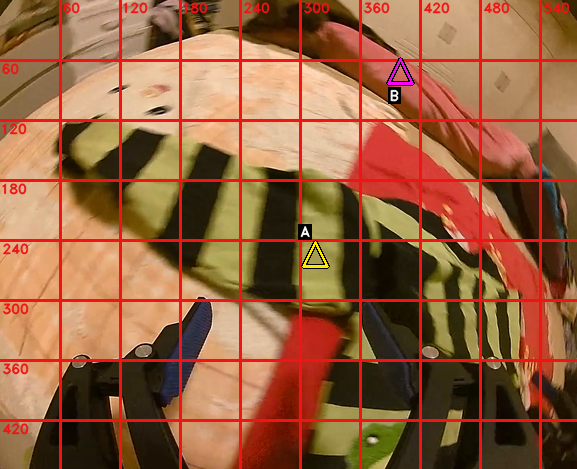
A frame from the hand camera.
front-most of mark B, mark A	mark A
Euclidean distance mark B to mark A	78cm
